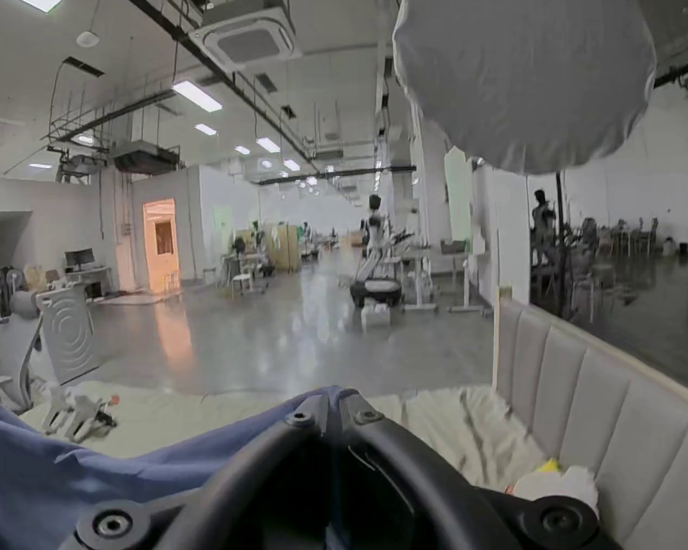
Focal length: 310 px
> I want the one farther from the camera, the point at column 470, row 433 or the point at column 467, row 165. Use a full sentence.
Between the point at column 470, row 433 and the point at column 467, row 165, the object deeper in the scene is the point at column 467, row 165.
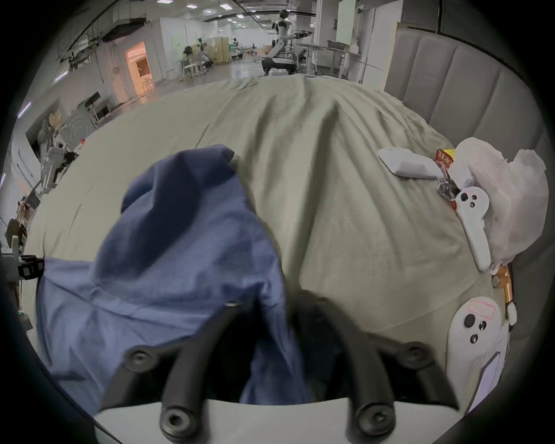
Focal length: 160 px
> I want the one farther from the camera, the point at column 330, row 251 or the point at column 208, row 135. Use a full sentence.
Between the point at column 330, row 251 and the point at column 208, row 135, the object deeper in the scene is the point at column 208, row 135.
